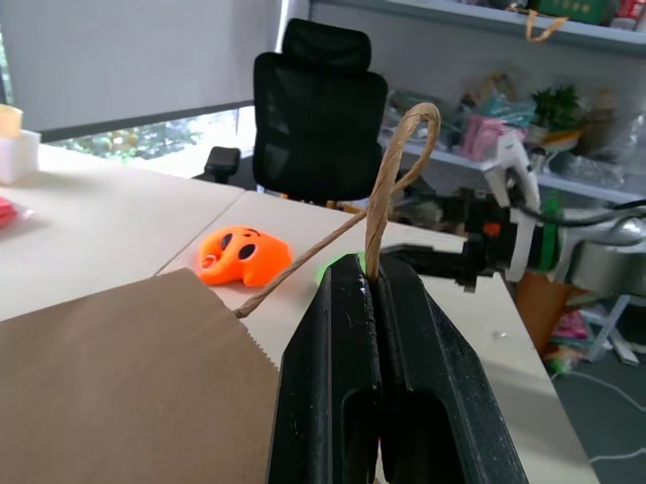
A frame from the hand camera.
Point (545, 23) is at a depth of 118.9 centimetres.
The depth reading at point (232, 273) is 40.3 centimetres.
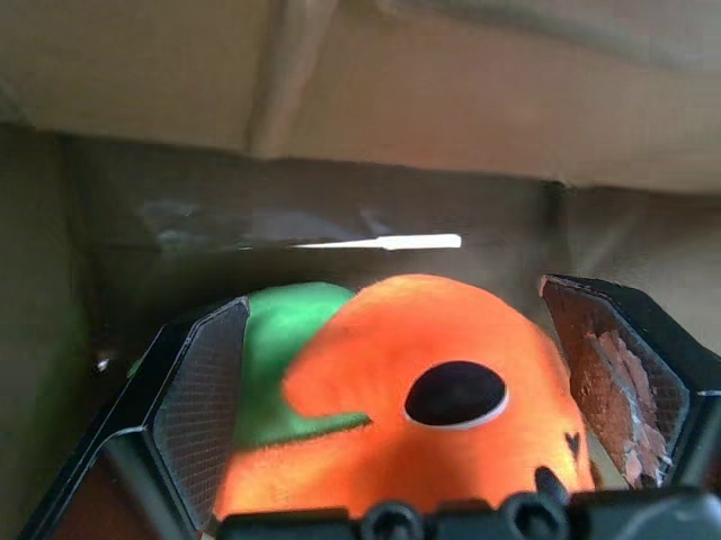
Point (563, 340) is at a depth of 9.5 centimetres.
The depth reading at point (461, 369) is 9.9 centimetres.
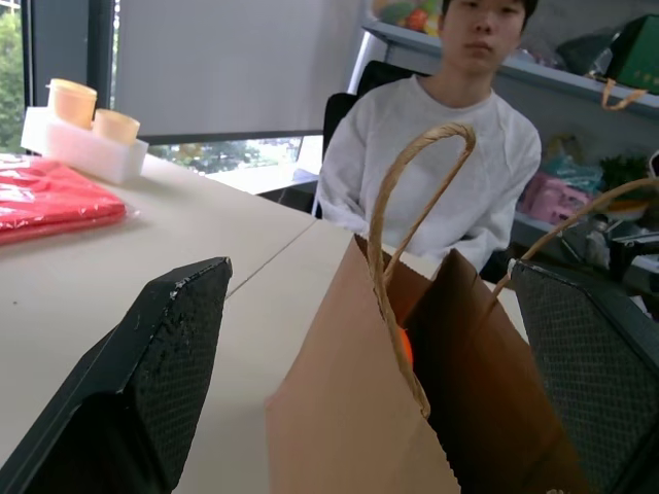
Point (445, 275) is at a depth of 27.8 centimetres.
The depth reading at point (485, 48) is 79.4 centimetres.
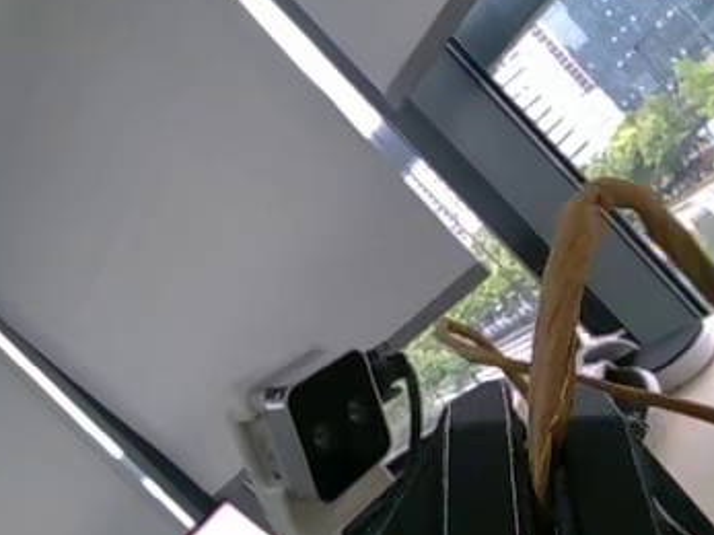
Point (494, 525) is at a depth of 6.7 centimetres.
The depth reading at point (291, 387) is 25.2 centimetres.
